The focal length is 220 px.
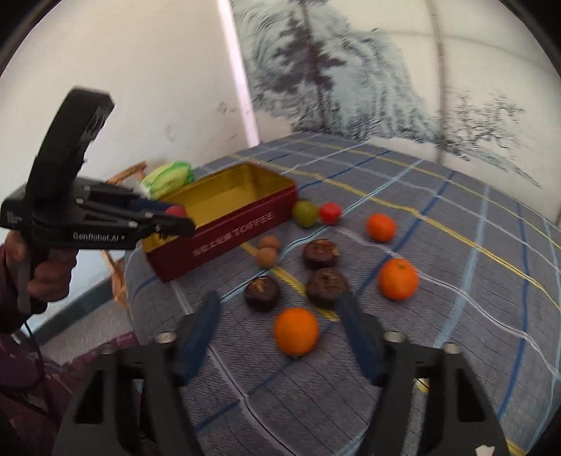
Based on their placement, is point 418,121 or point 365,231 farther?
point 418,121

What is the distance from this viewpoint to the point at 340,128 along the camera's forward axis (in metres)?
0.766

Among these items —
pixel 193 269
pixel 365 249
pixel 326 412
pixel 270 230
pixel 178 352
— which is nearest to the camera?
pixel 178 352

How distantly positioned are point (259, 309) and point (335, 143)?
24.23 inches

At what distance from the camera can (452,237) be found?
0.770 ft

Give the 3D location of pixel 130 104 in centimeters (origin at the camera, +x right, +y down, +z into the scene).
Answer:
(-74.7, -67.2, 73.1)

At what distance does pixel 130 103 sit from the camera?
0.730m

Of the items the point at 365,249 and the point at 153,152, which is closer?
the point at 365,249

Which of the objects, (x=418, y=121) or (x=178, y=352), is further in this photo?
(x=418, y=121)

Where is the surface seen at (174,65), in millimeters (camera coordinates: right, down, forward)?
(-546, -901, 759)

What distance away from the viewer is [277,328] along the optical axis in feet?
0.522

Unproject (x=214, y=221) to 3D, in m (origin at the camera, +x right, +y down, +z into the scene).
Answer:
(-0.079, -0.021, 0.256)

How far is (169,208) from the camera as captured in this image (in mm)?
197

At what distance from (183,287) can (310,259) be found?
0.521ft

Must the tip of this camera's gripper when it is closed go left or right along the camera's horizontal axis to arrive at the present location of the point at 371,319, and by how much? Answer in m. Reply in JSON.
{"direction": "right", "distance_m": 0.039}

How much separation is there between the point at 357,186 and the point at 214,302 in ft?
1.166

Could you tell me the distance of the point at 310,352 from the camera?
0.163m

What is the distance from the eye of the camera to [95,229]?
9.9 centimetres

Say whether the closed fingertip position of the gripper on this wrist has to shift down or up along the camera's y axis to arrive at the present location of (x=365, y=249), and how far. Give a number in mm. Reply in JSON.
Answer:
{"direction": "up", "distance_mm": 22}

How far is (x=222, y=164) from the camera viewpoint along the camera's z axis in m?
0.612

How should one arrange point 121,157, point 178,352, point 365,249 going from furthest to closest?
point 121,157 → point 365,249 → point 178,352

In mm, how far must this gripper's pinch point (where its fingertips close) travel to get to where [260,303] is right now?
72

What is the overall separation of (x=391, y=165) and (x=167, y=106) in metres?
1.076

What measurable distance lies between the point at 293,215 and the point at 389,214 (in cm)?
14.9

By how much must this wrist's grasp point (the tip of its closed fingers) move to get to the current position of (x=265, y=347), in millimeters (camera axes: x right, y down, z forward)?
(-13, 61, 45)

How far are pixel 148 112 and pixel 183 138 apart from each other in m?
0.257

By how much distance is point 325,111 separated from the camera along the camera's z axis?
30.19 inches
